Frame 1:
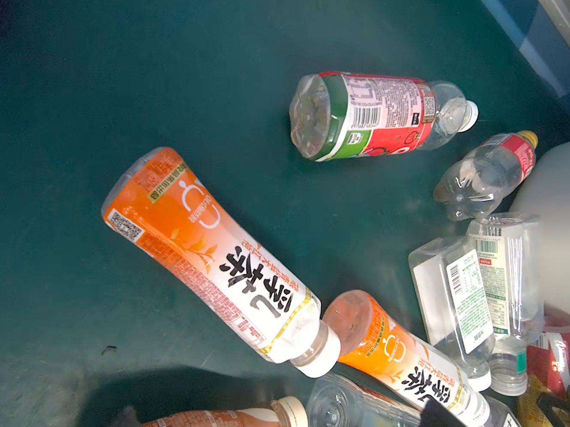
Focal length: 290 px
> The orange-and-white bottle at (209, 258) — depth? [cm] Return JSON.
{"result_cm": 17.1}
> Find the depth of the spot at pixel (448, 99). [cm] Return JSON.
{"result_cm": 28.5}
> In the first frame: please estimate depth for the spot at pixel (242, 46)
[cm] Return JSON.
{"result_cm": 25.0}
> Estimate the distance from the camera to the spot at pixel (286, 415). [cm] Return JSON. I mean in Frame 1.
{"result_cm": 20.8}
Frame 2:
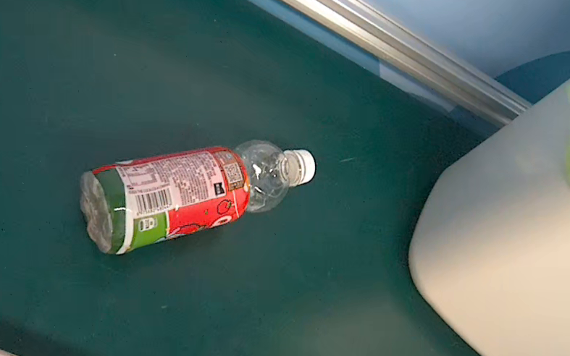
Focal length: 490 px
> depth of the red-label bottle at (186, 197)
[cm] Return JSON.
{"result_cm": 36.1}
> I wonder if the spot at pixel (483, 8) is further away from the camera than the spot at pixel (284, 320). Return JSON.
{"result": true}
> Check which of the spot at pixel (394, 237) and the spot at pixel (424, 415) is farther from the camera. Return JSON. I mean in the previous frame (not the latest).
{"result": "spot at pixel (394, 237)"}
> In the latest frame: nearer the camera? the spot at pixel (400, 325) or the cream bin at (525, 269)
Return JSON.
{"result": "cream bin at (525, 269)"}
